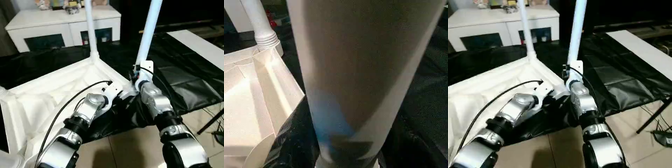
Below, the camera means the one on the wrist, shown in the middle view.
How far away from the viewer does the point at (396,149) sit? 7 centimeters
